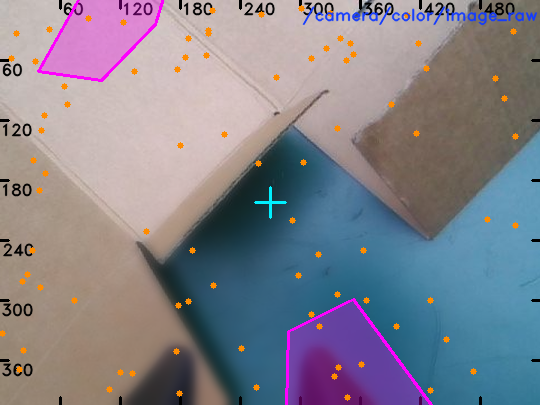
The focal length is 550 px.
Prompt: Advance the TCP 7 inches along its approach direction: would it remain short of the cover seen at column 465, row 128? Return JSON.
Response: {"estimate": false}

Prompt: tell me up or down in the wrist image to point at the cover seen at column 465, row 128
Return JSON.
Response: {"estimate": "up"}

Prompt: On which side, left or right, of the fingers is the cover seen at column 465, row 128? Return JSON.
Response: {"estimate": "right"}

